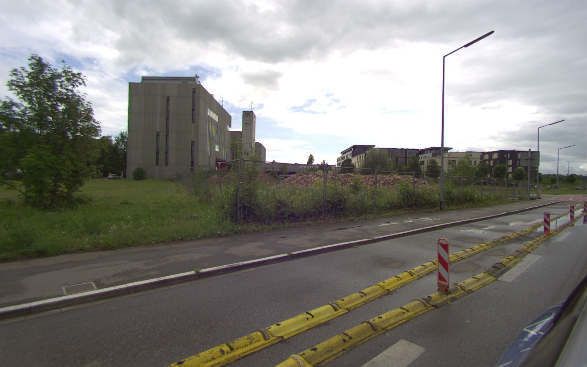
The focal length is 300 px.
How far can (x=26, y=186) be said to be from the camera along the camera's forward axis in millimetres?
10797

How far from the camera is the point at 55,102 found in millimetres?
11436

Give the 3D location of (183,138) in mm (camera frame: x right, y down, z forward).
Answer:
(-25999, -9839, 74750)

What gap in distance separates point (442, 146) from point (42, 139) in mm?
18005

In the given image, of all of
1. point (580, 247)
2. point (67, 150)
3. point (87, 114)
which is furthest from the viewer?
point (87, 114)

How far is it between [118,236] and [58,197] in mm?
6680

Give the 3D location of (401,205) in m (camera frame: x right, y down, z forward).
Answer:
(5.45, 1.17, 14.74)

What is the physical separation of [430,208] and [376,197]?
5080 mm

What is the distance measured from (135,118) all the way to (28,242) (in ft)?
257

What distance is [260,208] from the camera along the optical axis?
930 centimetres

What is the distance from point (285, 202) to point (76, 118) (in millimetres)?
8625

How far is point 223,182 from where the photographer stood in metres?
10.3

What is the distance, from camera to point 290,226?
9.35m

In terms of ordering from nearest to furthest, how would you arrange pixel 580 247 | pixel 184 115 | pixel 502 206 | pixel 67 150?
pixel 580 247 → pixel 67 150 → pixel 502 206 → pixel 184 115

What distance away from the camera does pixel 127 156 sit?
74.9 meters

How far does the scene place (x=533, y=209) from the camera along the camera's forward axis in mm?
21448

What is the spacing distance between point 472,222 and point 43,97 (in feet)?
57.7

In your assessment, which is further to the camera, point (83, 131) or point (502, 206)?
point (502, 206)

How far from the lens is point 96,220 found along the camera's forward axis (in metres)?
8.54

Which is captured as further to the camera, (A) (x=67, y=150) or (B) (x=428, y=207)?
(B) (x=428, y=207)

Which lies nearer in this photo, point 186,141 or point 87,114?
point 87,114

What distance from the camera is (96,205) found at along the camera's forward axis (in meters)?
13.3

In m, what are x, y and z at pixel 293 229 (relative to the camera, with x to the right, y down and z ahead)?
(0.12, 1.40, 8.92)
